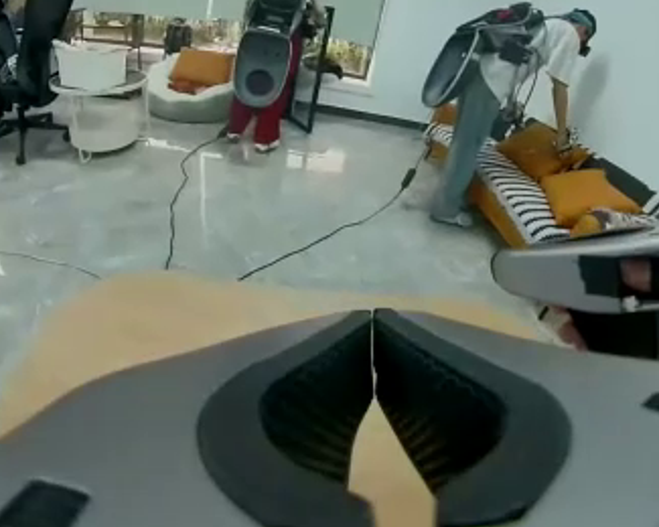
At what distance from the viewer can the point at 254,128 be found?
6.318 feet

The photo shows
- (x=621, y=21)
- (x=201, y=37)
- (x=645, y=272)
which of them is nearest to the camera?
(x=645, y=272)

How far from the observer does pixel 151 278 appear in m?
0.584

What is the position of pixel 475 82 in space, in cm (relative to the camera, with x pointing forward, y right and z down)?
(119.1, 71.5, -85.7)

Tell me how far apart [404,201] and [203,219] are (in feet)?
3.830

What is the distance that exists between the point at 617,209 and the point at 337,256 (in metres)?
1.239

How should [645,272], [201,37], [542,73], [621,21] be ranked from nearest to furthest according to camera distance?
1. [645,272]
2. [621,21]
3. [542,73]
4. [201,37]

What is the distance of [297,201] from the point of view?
5.485 ft

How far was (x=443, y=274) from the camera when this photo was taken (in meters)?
1.415

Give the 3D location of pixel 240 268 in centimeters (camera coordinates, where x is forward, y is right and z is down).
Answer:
(126.2, -36.0, 2.8)

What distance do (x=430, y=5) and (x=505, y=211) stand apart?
2476mm

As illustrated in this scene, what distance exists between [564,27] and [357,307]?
1.670 meters

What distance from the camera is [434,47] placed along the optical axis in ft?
8.172

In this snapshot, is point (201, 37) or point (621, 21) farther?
point (201, 37)

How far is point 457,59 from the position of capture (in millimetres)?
1191

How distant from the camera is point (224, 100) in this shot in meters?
2.192

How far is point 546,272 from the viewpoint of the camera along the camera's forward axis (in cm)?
13.4

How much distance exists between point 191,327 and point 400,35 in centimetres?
320.2

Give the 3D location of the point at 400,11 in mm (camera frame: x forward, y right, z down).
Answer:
(2271, 669, -2474)

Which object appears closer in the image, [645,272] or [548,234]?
[645,272]

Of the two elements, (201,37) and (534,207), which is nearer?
(534,207)

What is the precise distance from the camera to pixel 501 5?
1.951 metres

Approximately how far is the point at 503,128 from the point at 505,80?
1.068 metres
